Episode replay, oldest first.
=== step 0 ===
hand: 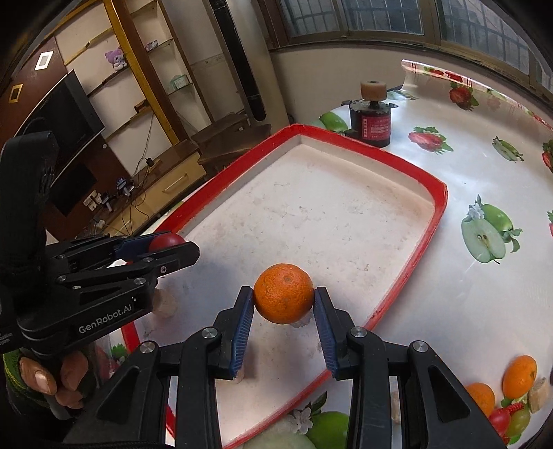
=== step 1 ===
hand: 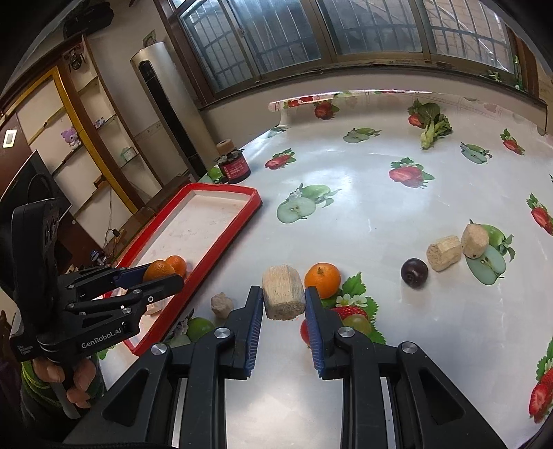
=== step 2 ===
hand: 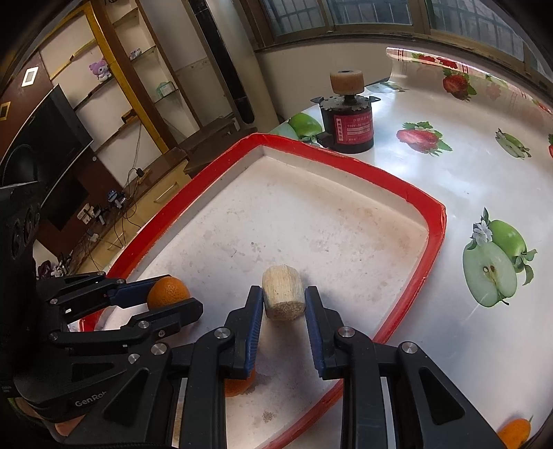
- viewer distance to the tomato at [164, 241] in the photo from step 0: 15.6 cm
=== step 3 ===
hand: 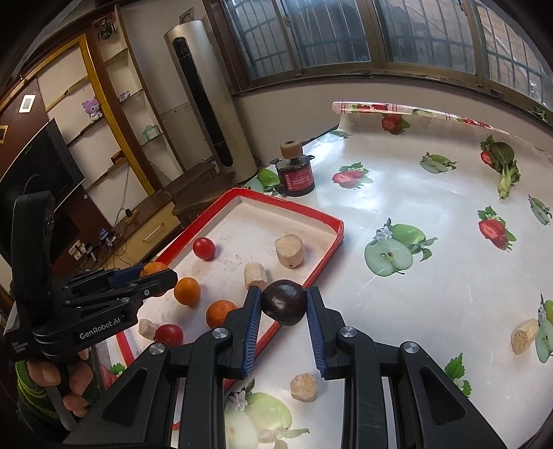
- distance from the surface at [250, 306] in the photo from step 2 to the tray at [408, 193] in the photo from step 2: 12.7 cm
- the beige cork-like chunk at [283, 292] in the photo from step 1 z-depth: 11.7 cm
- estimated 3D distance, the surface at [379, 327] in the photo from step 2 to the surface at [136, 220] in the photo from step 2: 173.2 cm
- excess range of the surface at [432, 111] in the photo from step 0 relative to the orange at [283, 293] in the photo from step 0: 18.2 cm
